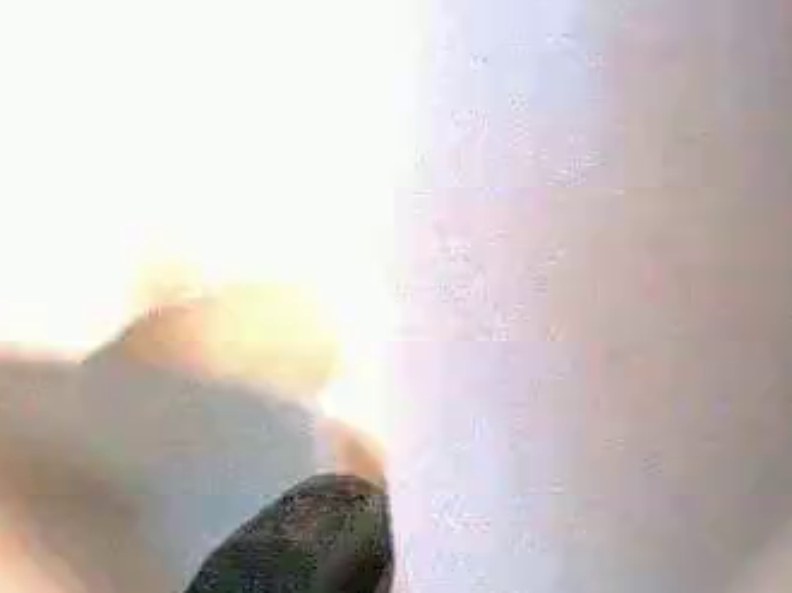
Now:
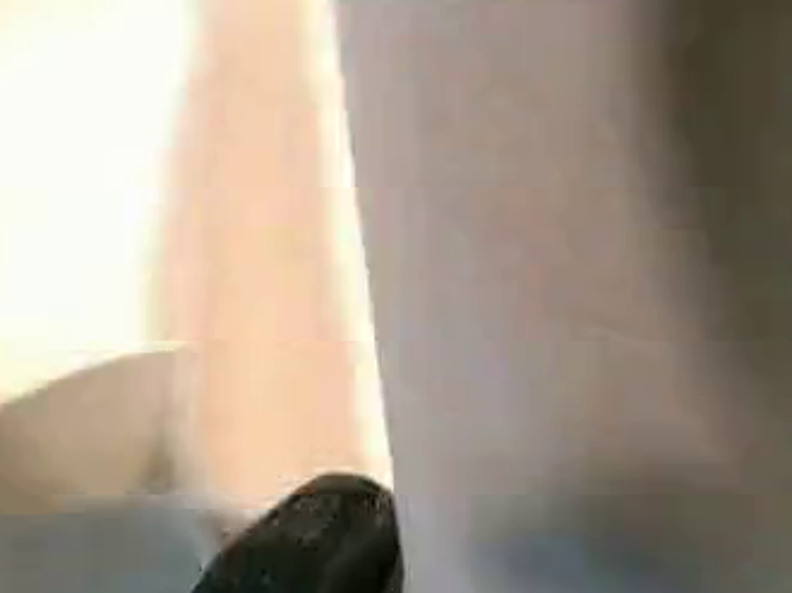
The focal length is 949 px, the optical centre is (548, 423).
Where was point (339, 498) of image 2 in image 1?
on the gripper
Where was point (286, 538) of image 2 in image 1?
on the gripper
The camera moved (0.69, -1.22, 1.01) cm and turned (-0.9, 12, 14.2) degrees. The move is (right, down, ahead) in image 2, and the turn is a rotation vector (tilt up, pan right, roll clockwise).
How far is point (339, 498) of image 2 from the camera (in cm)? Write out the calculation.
Match in image 1: it moves with the camera, so can't triangulate
Estimated depth ≈ 9.2 cm
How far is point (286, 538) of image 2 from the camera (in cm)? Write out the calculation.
Match in image 1: it moves with the camera, so can't triangulate
Estimated depth ≈ 8.7 cm
